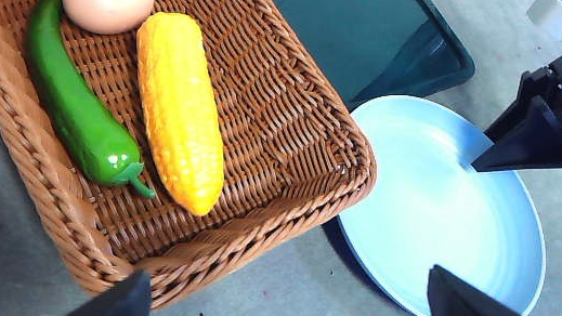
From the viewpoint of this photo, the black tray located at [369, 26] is 494 mm away.
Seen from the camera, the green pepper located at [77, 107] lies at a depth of 278 mm.
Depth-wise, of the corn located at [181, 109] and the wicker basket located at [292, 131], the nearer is the corn.
